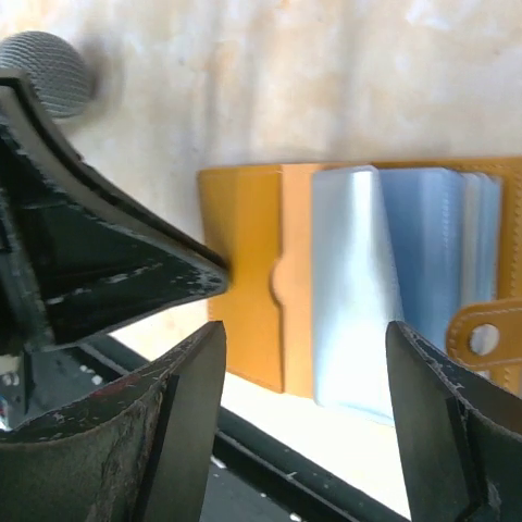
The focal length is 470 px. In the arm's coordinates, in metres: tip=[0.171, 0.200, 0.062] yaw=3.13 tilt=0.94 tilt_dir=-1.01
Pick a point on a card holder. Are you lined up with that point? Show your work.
Card holder: at (255, 198)
Spot straight below the gripper: (348, 314)
Error right in the image ≈ -0.063 m
Error up in the image ≈ 0.042 m
Image right, in the arm's axes = (cos(yaw), sin(yaw)) = (cos(3.13), sin(3.13)) = (-1.000, 0.012)
Image up, in the arm's axes = (-sin(yaw), cos(yaw)) = (-0.012, -1.000)
Move = error right * image right + error up * image up = -0.063 * (-1.000, 0.012) + 0.042 * (-0.012, -1.000) = (0.062, -0.043) m
Goal = tip + move = (0.171, 0.200) + (0.062, -0.043) = (0.233, 0.157) m
Distance to move = sqrt(0.062^2 + (-0.043)^2) = 0.075 m
Lined up (within 0.02 m)? 0.075 >= 0.02, so no
